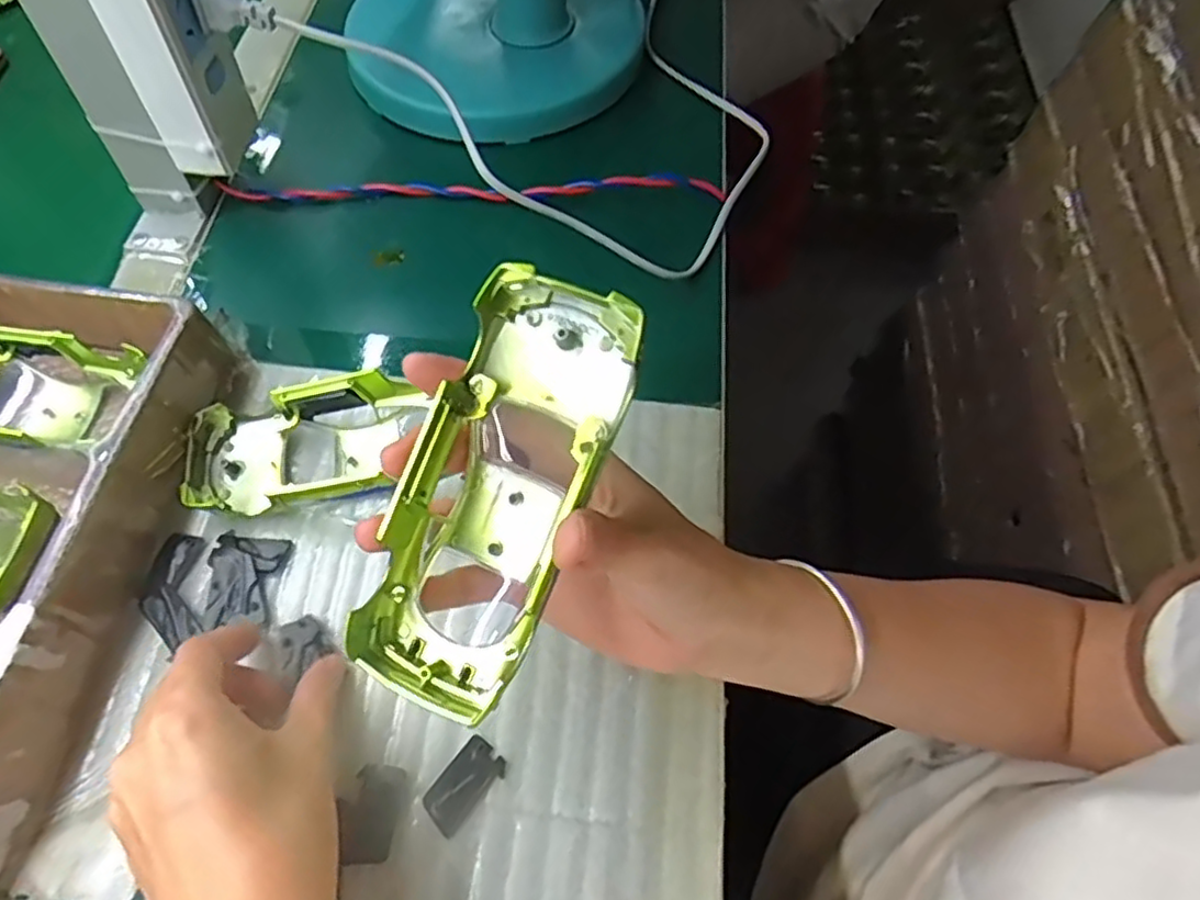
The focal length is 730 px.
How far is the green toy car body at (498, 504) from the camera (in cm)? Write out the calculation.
Edges: (578, 285), (405, 698)
True size ≈ 14.1 cm
Apparent size = √((578 - 405)² + (698 - 285)²) = 448 px
Depth = focal length · true size / apparent size = 730 · 14.1 / 448 = 23.0 cm
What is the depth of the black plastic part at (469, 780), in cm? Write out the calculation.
Edges: (493, 749), (433, 821)
True size ≈ 3.6 cm
Apparent size = √((493 - 433)² + (821 - 749)²) = 94 px
Depth = focal length · true size / apparent size = 730 · 3.6 / 94 = 28.0 cm
